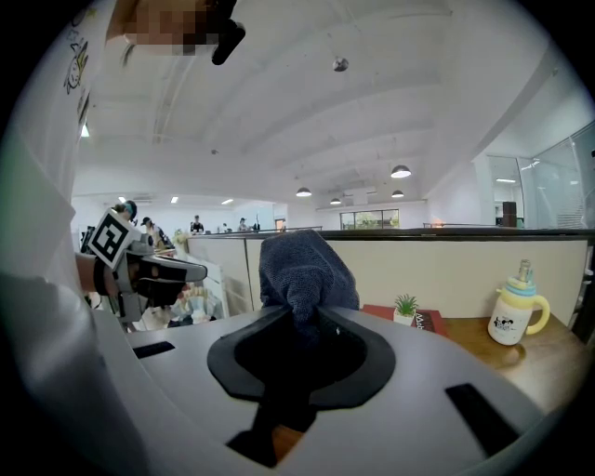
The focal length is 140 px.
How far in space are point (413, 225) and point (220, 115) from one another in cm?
686.8

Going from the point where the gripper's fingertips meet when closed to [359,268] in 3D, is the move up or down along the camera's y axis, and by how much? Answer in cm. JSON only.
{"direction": "down", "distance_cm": 5.9}

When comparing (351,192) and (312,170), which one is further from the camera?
(351,192)

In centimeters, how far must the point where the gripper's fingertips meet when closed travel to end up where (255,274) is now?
79.5

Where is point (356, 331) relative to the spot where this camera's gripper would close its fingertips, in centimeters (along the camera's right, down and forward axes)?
(3.5, -0.1, -4.2)

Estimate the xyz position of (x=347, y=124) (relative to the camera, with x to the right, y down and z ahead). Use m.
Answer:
(1.027, -2.676, 2.741)

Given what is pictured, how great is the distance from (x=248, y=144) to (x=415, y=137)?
4.563 meters

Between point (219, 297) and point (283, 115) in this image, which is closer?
point (219, 297)

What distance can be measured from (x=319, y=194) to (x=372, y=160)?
9.149 feet

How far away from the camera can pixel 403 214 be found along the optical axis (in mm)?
4803

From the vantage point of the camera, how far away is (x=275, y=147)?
3.684 metres

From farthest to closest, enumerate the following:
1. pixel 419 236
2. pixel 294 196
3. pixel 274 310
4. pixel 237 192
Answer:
pixel 294 196 > pixel 237 192 > pixel 419 236 > pixel 274 310

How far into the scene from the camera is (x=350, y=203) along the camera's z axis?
5.954m

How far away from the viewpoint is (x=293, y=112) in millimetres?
2503

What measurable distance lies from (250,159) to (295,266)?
508.8 centimetres

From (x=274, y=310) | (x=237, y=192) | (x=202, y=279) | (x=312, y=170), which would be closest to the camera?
(x=274, y=310)

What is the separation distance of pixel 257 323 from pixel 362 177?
5971 mm

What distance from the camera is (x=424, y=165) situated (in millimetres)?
3399

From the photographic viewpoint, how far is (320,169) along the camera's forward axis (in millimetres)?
4803

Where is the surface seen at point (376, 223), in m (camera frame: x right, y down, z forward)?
(2.988, -0.525, 5.445)

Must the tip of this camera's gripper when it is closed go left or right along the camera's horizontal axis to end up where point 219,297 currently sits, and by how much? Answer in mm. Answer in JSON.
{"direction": "left", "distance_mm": 544}

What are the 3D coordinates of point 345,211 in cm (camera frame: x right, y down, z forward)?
(184.4, -110.5, 607.5)

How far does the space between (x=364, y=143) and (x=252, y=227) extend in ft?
16.269

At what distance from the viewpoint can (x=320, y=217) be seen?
20.605ft

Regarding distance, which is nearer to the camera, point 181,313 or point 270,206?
point 181,313

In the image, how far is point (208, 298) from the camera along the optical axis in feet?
2.611

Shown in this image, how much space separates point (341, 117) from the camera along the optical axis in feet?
8.458
